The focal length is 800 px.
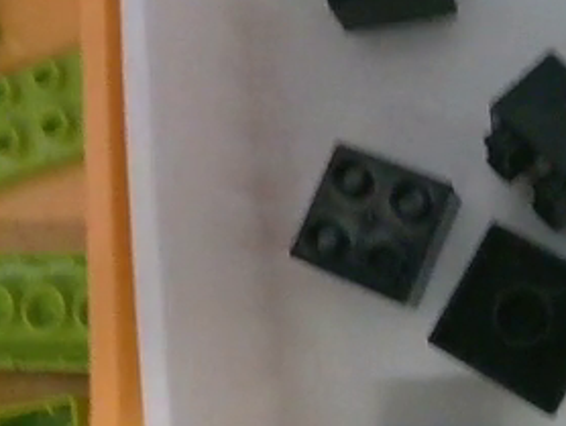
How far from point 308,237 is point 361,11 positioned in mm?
61

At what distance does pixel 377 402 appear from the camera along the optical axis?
20.5 centimetres

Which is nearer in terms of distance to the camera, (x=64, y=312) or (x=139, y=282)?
(x=139, y=282)

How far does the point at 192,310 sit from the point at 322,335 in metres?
0.05

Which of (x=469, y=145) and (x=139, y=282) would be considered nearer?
(x=139, y=282)

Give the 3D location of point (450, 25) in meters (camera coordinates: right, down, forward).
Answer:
(0.046, -0.051, 0.215)

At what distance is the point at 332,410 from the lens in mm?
208

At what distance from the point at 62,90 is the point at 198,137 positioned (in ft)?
0.23

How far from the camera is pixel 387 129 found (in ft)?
0.71

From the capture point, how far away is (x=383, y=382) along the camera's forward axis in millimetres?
206

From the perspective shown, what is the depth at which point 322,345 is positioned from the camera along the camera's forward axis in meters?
0.21

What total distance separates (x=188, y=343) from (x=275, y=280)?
0.169ft

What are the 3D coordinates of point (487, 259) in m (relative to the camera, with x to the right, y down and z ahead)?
(0.047, 0.011, 0.182)

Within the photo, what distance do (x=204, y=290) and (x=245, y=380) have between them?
0.084ft

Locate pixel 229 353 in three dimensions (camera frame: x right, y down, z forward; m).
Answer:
(-0.012, 0.031, 0.184)

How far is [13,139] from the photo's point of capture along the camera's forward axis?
0.772ft

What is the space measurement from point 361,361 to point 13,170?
0.12m

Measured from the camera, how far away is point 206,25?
0.20 m

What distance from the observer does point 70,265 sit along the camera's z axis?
0.23 metres

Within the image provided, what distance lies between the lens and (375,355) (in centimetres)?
20.7
